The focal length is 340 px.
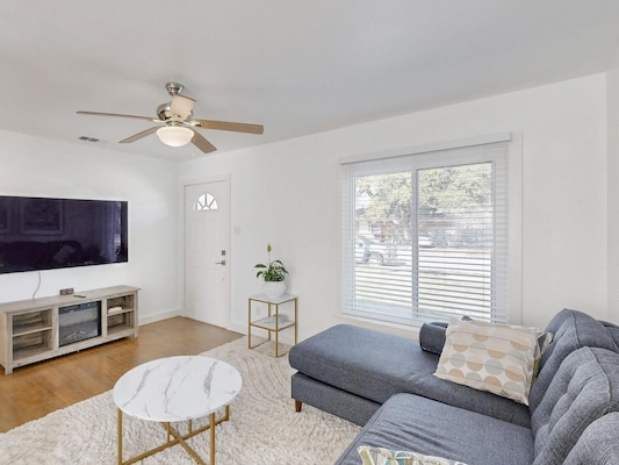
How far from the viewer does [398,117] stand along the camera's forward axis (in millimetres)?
3125

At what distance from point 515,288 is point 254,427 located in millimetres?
2142

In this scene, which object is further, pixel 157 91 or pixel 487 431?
pixel 157 91

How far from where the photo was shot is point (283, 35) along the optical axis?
70.4 inches

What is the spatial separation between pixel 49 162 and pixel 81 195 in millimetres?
486

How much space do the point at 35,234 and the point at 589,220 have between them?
5.03 meters

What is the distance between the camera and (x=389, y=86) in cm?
246

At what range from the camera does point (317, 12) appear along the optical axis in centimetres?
159

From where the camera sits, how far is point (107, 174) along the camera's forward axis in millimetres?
4327

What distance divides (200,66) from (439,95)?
70.2 inches

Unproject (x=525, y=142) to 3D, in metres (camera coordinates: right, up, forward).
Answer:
(1.62, 0.68, 2.53)

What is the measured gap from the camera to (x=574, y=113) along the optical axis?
234cm

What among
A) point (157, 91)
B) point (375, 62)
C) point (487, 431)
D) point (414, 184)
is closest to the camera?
point (487, 431)

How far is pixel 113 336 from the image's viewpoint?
4023mm

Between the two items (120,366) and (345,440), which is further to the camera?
(120,366)

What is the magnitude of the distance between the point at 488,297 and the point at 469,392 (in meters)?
1.07

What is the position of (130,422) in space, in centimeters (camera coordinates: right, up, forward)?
(-123, -131, 237)

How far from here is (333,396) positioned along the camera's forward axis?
2274 millimetres

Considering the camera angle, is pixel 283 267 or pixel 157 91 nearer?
pixel 157 91

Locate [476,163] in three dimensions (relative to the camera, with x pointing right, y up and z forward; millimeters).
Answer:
(1347, 559, 2724)

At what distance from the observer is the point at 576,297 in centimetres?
238

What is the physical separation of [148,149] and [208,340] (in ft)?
8.24

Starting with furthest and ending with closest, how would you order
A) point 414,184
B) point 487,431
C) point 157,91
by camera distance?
point 414,184, point 157,91, point 487,431
